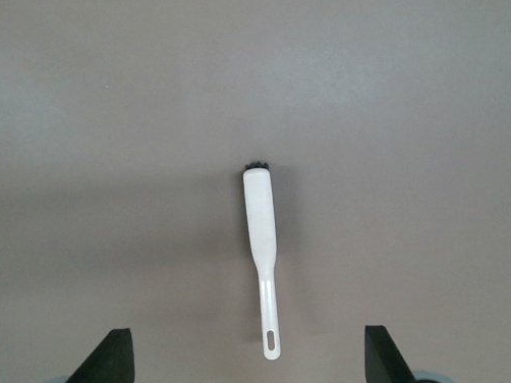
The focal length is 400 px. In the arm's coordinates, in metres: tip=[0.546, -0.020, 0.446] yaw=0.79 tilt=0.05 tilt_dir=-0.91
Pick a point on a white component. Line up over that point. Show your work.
White component: at (258, 188)
Going straight down, the gripper lands at: (266, 186)
Offset right in the image ≈ -0.012 m
Offset up in the image ≈ -0.003 m
Image right, in the arm's axes = (cos(yaw), sin(yaw)) = (cos(0.79), sin(0.79)) = (0.704, 0.710)
Image up, in the arm's axes = (-sin(yaw), cos(yaw)) = (-0.710, 0.704)
Move = offset right × image right + offset up × image up = -0.012 × (0.704, 0.710) + (-0.003) × (-0.710, 0.704) = (-0.006, -0.011) m
Goal = tip + move = (0.546, -0.020) + (-0.006, -0.011) = (0.540, -0.031) m
Distance to move = √((-0.006)² + (-0.011)²) = 0.013 m
Lined up before moving (within 0.02 m)? 0.013 < 0.02, so yes
